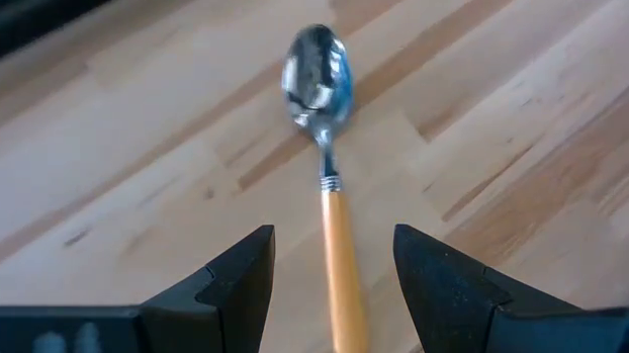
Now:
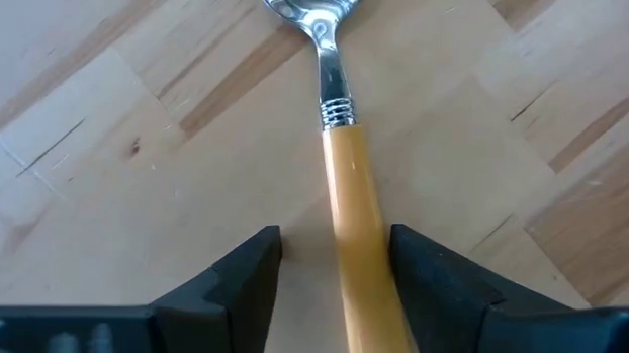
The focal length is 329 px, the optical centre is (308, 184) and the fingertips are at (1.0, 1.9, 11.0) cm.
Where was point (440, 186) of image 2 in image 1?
[384, 228]
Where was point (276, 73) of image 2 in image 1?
[295, 157]
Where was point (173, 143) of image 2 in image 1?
[233, 193]
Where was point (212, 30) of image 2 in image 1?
[258, 130]
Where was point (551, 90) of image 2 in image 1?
[444, 176]
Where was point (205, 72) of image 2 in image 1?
[254, 153]
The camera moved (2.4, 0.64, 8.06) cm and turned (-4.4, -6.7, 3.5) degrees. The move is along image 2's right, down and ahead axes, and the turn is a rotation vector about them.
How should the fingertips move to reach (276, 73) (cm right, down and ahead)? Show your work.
Same point in image 1: (295, 157)
Lens distortion: small
Without the rotation = (295, 157) rotated by (4.4, 6.7, -3.5) degrees = (331, 131)
Shift in y = 131 − 73 = 58 px
Pixels from centre = 131 − 184 = -53 px
Depth = (focal length × move down − pixels from centre × move ahead) / shift = (329 × 0.64 − (-53) × 8.06) / 58 = (210.56 − (-427.18)) / 58 = 637.74 / 58 = 11.0 cm
Right of the camera = (x − centre x) × depth / focal length = (276 − 308) × 11.0 / 329 = -1.1 cm
Down from the camera = (y − centre y) × depth / focal length = (73 − 184) × 11.0 / 329 = -3.7 cm
Offset = (right, down, depth) − fingertips = (-1.1, -3.7, 11.0) − (1.0, 1.9, 11.0) = (-2.1, -5.6, 0.0) cm
Between the fingers? no
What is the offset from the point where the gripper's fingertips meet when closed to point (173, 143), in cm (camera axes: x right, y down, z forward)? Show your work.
Same point in image 1: (233, 193)
Lens distortion: small
Without the rotation = (233, 193) rotated by (4.4, 6.7, -3.5) degrees = (272, 171)
Shift in x = 272 − 173 = 99 px
Pixels from centre = 272 − 308 = -36 px
Depth = (focal length × move right − pixels from centre × move ahead) / shift = (329 × 2.4 − (-36) × 8.06) / 99 = (789.6 − (-290.16)) / 99 = 1079.76 / 99 = 10.9 cm
Right of the camera = (x − centre x) × depth / focal length = (173 − 308) × 10.9 / 329 = -4.5 cm
Down from the camera = (y − centre y) × depth / focal length = (143 − 184) × 10.9 / 329 = -1.4 cm
Offset = (right, down, depth) − fingertips = (-4.5, -1.4, 10.9) − (1.0, 1.9, 11.0) = (-5.5, -3.3, -0.1) cm
Between the fingers? no
